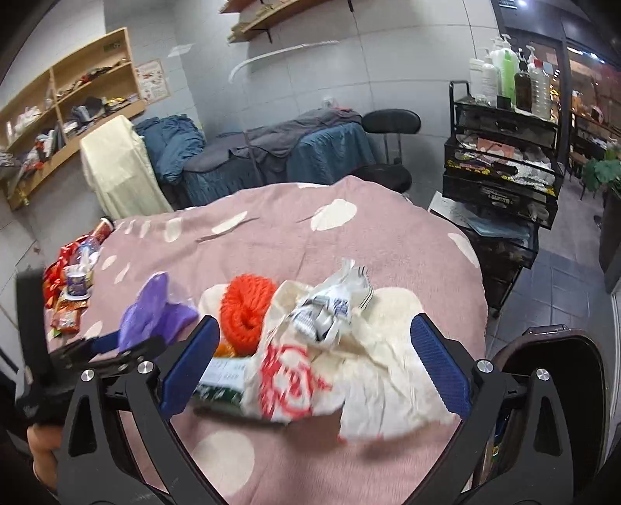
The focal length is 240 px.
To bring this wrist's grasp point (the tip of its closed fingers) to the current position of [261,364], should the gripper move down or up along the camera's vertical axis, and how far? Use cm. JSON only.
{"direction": "down", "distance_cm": 3.2}

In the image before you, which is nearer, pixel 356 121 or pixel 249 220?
pixel 249 220

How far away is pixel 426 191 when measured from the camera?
121.6cm

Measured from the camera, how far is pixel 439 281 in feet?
0.69

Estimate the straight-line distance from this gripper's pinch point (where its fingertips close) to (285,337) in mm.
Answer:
32

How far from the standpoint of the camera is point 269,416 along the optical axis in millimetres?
102

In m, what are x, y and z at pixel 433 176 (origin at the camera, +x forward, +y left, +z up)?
(1.136, -0.639, 0.403)

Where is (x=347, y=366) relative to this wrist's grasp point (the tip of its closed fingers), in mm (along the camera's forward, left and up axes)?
(14, -20, -39)

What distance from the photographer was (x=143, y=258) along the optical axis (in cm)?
44.6

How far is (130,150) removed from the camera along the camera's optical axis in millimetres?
1103

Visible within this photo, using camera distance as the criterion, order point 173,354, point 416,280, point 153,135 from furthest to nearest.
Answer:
point 153,135 > point 416,280 > point 173,354

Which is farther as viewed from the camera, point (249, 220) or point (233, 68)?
point (233, 68)

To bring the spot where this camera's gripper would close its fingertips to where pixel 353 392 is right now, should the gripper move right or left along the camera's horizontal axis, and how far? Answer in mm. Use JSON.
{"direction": "right", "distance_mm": 22}

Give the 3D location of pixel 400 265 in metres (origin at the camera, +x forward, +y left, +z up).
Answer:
(0.226, -0.084, -0.015)

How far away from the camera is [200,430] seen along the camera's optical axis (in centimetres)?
15.2

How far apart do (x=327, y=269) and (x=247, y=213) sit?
20.6 cm

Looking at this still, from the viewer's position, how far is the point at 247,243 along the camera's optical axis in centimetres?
33.2

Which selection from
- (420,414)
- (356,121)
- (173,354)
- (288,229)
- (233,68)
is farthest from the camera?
(233,68)

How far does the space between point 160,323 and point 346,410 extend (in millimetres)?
220

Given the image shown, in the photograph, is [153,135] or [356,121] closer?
[356,121]

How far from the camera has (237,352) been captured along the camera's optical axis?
196 mm

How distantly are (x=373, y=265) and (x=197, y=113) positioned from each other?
3.12 m

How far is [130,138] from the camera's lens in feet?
3.63

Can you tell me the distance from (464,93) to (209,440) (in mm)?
1320

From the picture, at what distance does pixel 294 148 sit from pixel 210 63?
1.91 meters

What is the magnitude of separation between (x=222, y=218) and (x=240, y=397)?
344 mm

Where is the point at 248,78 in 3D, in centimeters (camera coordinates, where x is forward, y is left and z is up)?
(153.6, 55.0, 141.8)
